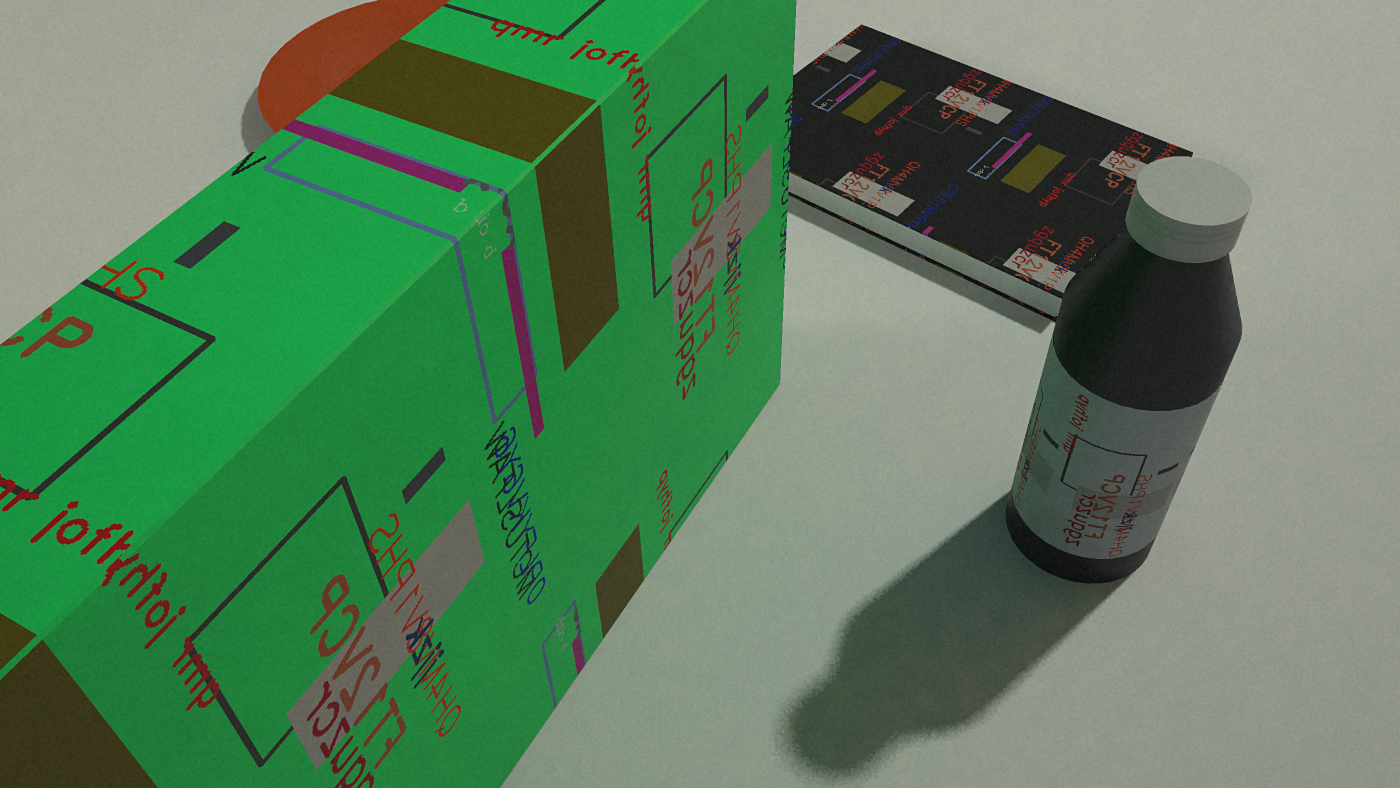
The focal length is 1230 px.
> How far does the book located at (962, 165) sit from pixel (202, 776)?
42.9 cm
> please estimate depth for the bottle located at (1131, 375)
35.2 cm
> distance camera the book located at (962, 165)
56.3 cm
> What is the depth value of pixel (1200, 323)?
34.2 cm
